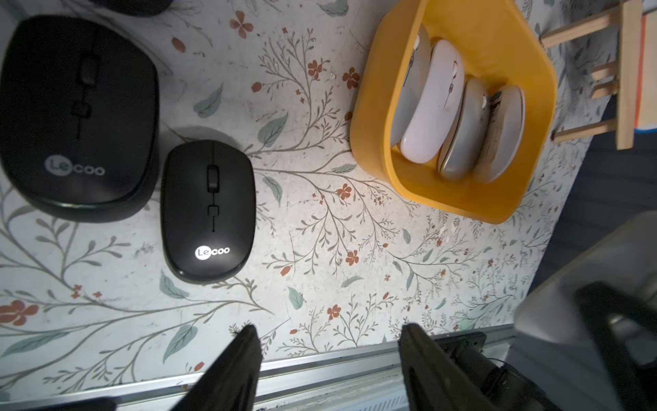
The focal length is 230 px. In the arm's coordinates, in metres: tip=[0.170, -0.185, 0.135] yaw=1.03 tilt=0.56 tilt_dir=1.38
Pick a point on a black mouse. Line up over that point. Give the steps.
Black mouse: at (210, 210)
Spot straight below the gripper: (255, 233)
Offset right in the picture: about -0.032 m
Offset up in the picture: about 0.032 m
Picture right, in the arm's axes = (cos(yaw), sin(yaw)) = (cos(1.03), sin(1.03)) = (0.515, 0.857)
Picture up, in the arm's axes = (-sin(yaw), cos(yaw)) = (-0.857, 0.515)
Move = offset right * picture right + offset up * picture up = -0.032 * (0.515, 0.857) + 0.032 * (-0.857, 0.515) = (-0.044, -0.011) m
New position = tip + move = (0.170, -0.185) + (-0.044, -0.011) = (0.126, -0.196) m
Distance to move = sqrt((-0.044)^2 + (-0.011)^2) = 0.045 m
Already lined up (within 0.02 m)? 0.045 >= 0.02, so no
